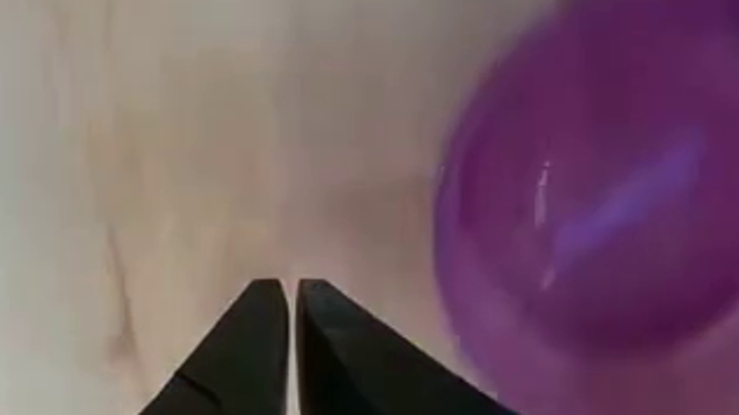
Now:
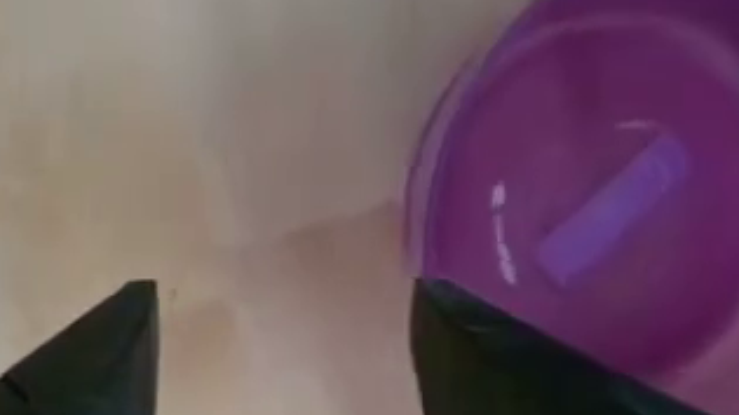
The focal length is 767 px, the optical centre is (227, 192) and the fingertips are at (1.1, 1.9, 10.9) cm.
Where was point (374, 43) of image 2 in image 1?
[425, 28]
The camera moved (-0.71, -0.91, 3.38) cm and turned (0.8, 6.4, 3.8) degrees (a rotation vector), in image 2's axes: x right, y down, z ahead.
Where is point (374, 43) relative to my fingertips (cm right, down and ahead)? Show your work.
Same point in image 1: (425, 28)
Lens distortion: small
With the camera's turn undone = (425, 28) rotated by (-0.8, -6.4, -3.8) degrees = (325, 33)
Disparity in x = 325 - 374 = -49 px
Pixels from centre = 325 - 227 = 98 px
Depth = (focal length * move right - pixels from centre * move ahead) / disparity = (767 * (-0.71) - 98 * 3.38) / (-49) = (-544.57 - 331.24) / (-49) = -875.81 / (-49) = 17.9 cm
Right of the camera = (x - centre x) * depth / focal length = (374 - 227) * 17.9 / 767 = 3.4 cm
Down from the camera = (y - centre y) * depth / focal length = (43 - 192) * 17.9 / 767 = -3.5 cm
From the fingertips = (right, down, depth) - fingertips = (3.4, -3.5, 17.9) - (1.1, 1.9, 10.9) = (2.3, -5.4, 7.0) cm
Would the fingertips close on that exact spot? no
